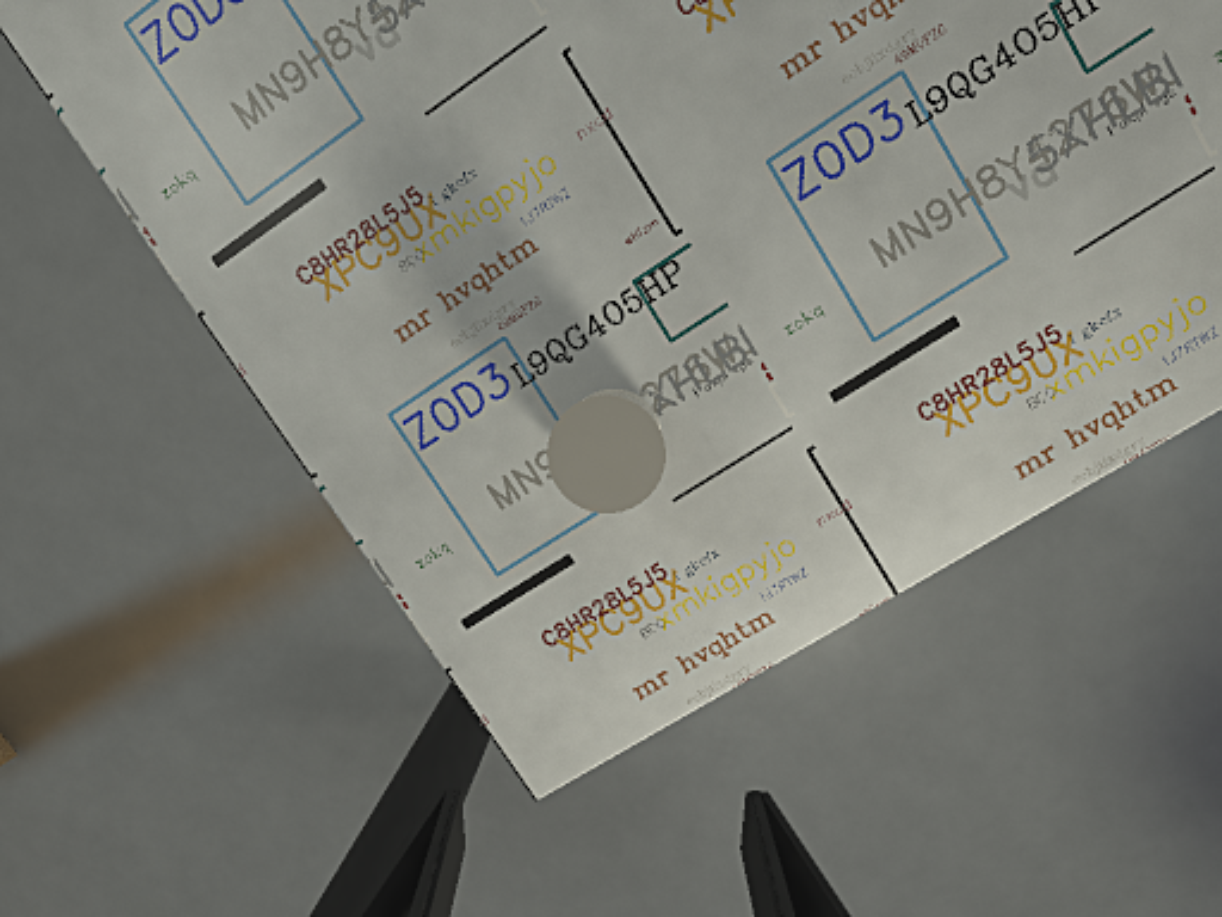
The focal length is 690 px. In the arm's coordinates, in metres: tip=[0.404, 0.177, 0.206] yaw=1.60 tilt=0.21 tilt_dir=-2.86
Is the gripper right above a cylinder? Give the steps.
Cylinder: pixel (607, 452)
Spot straight below the gripper: (632, 502)
Error right in the image ≈ -0.011 m
Error up in the image ≈ 0.038 m
Image right, in the arm's axes = (cos(yaw), sin(yaw)) = (cos(1.60), sin(1.60)) = (-0.029, 1.000)
Image up, in the arm's axes = (-sin(yaw), cos(yaw)) = (-1.000, -0.029)
Move = error right × image right + error up × image up = -0.011 × (-0.029, 1.000) + 0.038 × (-1.000, -0.029) = (-0.038, -0.012) m
Goal = tip + move = (0.404, 0.177) + (-0.038, -0.012) = (0.366, 0.165) m
Length of the move = √((-0.038)² + (-0.012)²) = 0.040 m
Lined up (within 0.02 m)? 0.040 ≥ 0.02, so no
